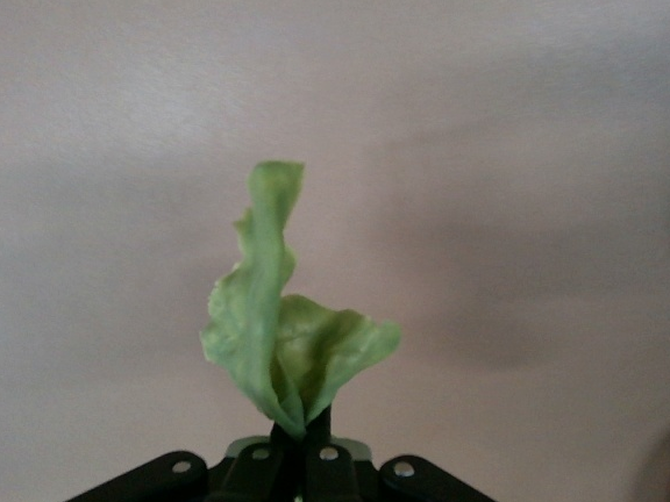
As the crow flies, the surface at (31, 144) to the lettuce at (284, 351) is 233 millimetres.
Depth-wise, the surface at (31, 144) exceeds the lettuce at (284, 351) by 137 millimetres.
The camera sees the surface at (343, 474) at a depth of 106 millimetres.
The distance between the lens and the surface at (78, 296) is 296 millimetres.
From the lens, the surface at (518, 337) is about 273 millimetres away.
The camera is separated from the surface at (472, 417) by 295 millimetres.
